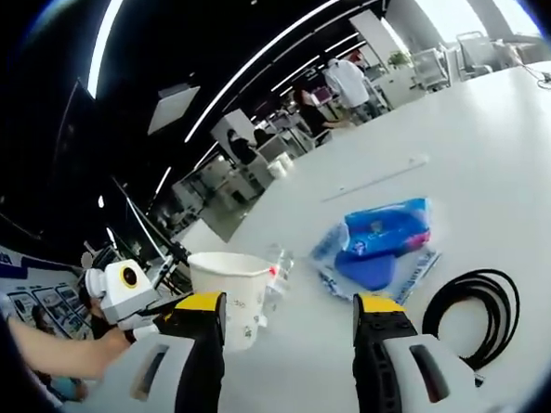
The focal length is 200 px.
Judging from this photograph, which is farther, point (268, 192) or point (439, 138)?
point (268, 192)

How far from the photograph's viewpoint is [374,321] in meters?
0.069

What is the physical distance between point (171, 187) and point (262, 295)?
579.6 centimetres

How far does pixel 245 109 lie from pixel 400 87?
4561 millimetres

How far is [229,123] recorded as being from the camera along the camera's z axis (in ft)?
17.619

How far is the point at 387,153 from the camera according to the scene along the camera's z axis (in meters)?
0.484

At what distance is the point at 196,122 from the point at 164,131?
1.014 meters

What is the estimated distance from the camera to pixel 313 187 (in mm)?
651

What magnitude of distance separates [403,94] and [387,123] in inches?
93.47

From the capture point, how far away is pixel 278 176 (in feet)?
3.512

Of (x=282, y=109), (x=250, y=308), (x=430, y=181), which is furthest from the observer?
(x=282, y=109)

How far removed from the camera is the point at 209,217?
5.203m

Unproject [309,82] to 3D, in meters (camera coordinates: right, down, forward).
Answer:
(0.550, -2.113, 2.803)

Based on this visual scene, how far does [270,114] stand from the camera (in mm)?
3416

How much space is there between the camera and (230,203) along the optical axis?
5108 mm

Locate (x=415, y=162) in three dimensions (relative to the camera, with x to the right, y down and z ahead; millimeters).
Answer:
(317, -102, 356)

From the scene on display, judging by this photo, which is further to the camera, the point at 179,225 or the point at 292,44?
the point at 179,225
